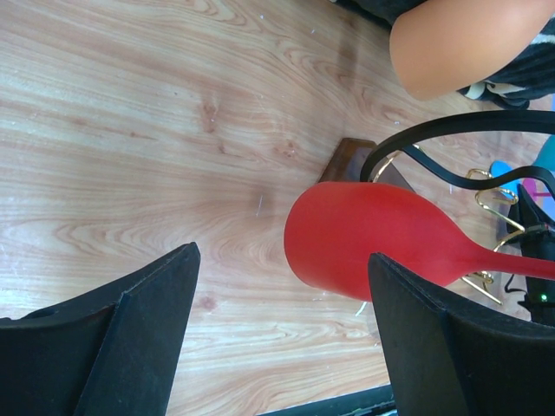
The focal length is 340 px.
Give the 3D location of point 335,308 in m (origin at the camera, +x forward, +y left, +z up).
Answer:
(0.400, -0.062, -0.115)

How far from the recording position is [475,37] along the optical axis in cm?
24.6

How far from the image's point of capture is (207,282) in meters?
0.309

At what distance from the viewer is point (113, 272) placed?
264mm

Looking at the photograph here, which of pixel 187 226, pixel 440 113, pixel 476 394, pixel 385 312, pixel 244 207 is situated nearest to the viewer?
pixel 476 394

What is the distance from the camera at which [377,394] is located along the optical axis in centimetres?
45.3

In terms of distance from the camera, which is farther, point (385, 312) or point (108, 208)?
point (108, 208)

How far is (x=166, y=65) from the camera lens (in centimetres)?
28.1

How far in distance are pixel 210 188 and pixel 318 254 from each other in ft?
0.449

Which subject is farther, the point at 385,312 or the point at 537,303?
the point at 537,303

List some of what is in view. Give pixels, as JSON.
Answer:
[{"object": "red glass", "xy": [381, 238]}]

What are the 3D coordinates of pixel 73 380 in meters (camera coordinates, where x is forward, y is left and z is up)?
(0.064, 0.040, -0.033)

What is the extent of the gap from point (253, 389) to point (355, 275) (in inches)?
8.42

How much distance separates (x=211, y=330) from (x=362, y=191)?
198 mm

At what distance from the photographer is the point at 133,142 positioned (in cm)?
26.9

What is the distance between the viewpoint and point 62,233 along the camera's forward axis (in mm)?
244

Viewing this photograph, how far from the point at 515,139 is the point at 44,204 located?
2.504 feet

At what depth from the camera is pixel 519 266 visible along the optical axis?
16.0cm
